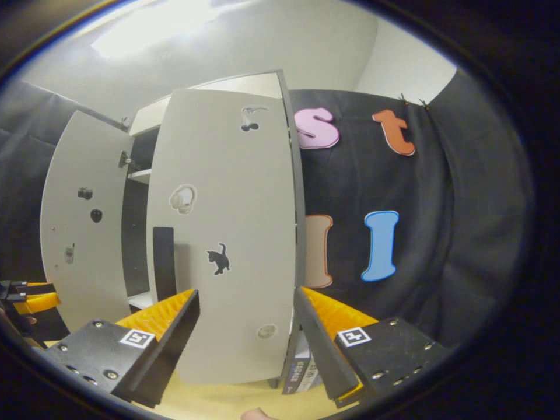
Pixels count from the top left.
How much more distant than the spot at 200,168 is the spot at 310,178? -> 44.2 cm
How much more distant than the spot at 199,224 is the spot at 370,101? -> 44.9 cm
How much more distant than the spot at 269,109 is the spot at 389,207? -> 32.0 cm
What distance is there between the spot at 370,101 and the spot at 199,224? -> 102.0 cm
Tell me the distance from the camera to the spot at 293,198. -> 35.6 cm
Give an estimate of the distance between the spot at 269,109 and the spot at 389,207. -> 62.5 cm
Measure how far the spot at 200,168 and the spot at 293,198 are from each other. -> 18.1 cm
